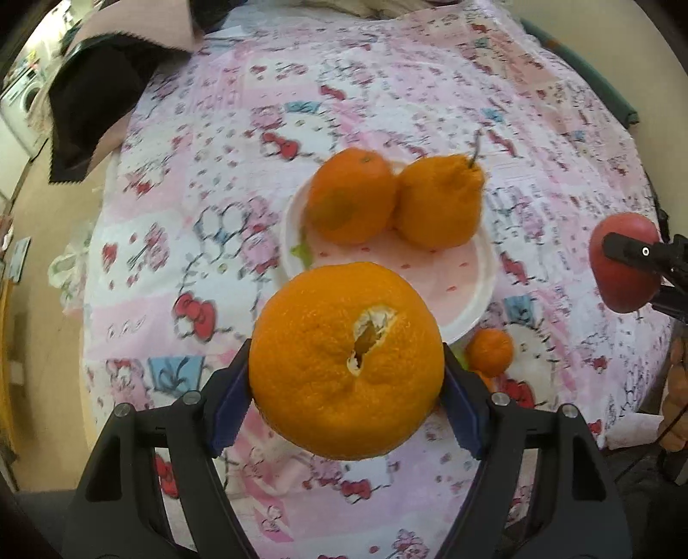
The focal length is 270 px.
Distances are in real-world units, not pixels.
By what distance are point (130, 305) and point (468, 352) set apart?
0.308 meters

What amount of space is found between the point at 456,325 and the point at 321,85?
1.266ft

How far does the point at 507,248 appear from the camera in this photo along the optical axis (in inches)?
10.64

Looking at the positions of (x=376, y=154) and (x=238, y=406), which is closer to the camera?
(x=238, y=406)

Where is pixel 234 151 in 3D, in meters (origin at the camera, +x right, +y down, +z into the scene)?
(-0.128, -0.142, 0.261)

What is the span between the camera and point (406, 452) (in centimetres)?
17.4

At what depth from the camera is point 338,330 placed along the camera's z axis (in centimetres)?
8.0

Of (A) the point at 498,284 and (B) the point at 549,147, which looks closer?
(A) the point at 498,284

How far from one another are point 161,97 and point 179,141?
0.433ft

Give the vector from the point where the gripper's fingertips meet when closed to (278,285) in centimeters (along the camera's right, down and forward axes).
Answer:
(-5.3, -2.7, 7.6)

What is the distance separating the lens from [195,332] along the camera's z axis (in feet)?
0.588

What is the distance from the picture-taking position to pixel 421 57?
1.356 feet

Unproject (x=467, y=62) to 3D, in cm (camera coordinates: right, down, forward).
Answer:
(31.3, -54.9, 46.1)

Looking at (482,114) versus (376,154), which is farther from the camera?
(482,114)

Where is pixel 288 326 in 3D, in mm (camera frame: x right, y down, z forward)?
(-19, 17, 85)

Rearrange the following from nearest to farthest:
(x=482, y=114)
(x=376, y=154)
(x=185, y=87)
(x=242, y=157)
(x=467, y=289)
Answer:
(x=376, y=154) → (x=467, y=289) → (x=242, y=157) → (x=185, y=87) → (x=482, y=114)

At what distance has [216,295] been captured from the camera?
197mm

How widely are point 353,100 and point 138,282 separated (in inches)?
14.28

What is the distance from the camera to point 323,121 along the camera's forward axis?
0.986ft

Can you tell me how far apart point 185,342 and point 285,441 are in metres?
0.108

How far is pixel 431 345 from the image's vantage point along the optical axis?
3.45 inches

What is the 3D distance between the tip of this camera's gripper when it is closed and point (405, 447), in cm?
12.2

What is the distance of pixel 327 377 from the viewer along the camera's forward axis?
3.02 inches

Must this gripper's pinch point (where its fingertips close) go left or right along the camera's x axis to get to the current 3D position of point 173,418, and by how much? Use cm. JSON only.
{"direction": "left", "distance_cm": 5.2}

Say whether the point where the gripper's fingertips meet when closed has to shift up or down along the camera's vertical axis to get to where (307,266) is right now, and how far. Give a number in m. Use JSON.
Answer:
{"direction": "up", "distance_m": 0.042}

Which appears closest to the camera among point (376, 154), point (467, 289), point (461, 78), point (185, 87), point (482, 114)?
point (376, 154)

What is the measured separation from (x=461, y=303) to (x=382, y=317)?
0.166 metres
